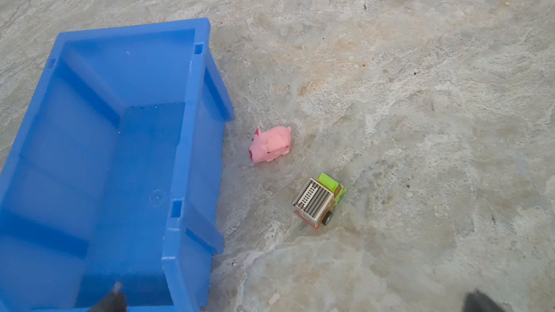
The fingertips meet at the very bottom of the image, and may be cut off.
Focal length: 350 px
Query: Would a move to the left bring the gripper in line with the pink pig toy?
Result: Yes.
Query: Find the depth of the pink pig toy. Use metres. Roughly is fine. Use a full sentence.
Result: Measured from the camera, the pink pig toy is 0.35 m away.
